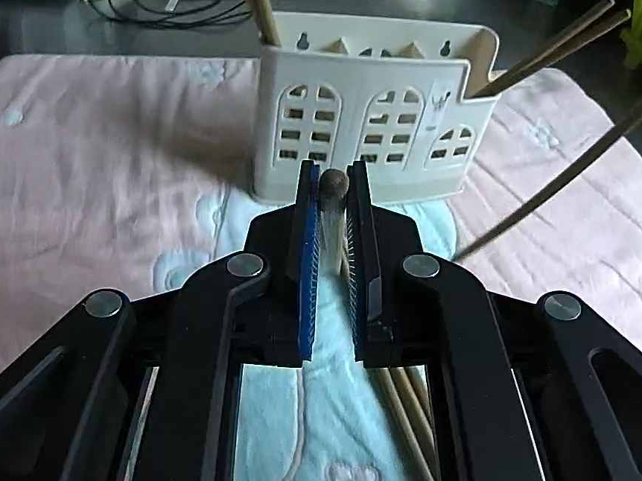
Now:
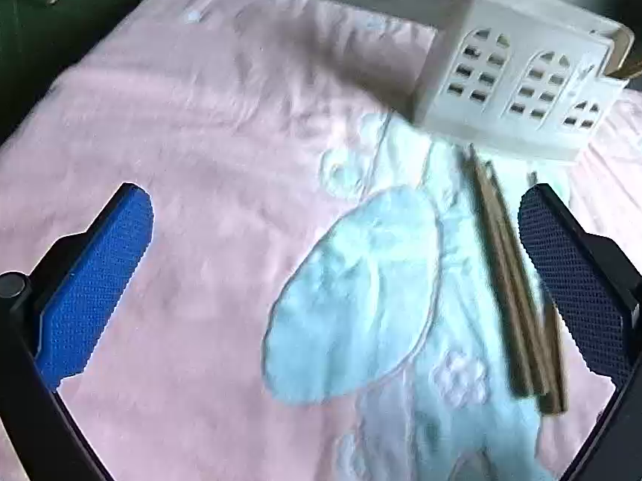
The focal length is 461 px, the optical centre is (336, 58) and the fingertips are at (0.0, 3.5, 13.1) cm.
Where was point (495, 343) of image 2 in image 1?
[383, 444]
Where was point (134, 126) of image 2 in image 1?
out of view
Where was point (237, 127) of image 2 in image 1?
[63, 250]
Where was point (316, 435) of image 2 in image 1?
out of view
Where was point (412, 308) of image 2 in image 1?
[279, 426]
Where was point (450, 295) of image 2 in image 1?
[320, 403]
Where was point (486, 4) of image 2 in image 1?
[295, 56]
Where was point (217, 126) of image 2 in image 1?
[42, 253]
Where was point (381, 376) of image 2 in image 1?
out of view
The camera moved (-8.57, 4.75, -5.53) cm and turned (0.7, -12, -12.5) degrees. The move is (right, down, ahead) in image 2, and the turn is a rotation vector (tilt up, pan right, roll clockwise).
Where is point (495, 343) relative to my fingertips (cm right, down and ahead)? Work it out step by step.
Same point in image 1: (383, 444)
Lens distortion: too large to triangulate
Depth ≈ 24.4 cm
Right of the camera ≈ 10.4 cm
Down from the camera ≈ 18.6 cm
From the fingertips = (right, down, depth) - fingertips = (10.4, 18.6, 24.4) - (0.0, 3.5, 13.1) = (10.4, 15.1, 11.3) cm
Would closing now pinch that exact spot? no
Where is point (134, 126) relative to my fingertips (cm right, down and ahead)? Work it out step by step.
Same point in image 1: out of view, so can't triangulate
Depth ≈ 33.0 cm
Right of the camera ≈ -15.6 cm
Down from the camera ≈ 5.3 cm
From the fingertips = (right, down, depth) - fingertips = (-15.6, 5.3, 33.0) - (0.0, 3.5, 13.1) = (-15.6, 1.8, 19.9) cm
Would closing now pinch that exact spot? no
